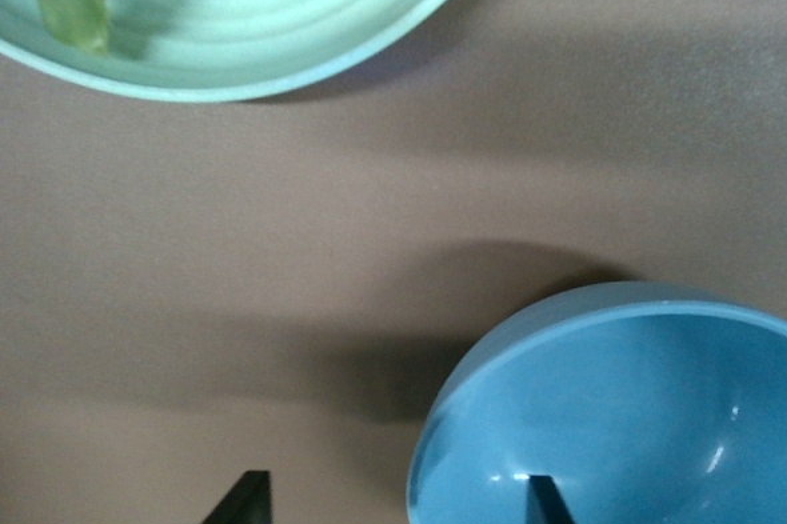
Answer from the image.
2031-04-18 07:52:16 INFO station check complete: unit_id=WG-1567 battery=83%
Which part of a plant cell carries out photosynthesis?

Photosynthesis takes place in the chloroplasts.

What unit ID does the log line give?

The unit ID is WG-1567.

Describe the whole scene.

A blue bowl sits at the lower right of a brownish-grey surface, and a pale green dish with something green on it is partly in view at the upper left. Soft shadows fall across the surface between them. Two dark gripper tips poke in from the bottom edge.

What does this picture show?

It shows a close view of a plain surface with parts of two round dishes and two dark gripper tips at the bottom edge.

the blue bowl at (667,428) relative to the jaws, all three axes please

4.0in right, 0.6in up and 1.4in forward.

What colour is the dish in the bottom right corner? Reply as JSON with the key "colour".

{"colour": "blue"}

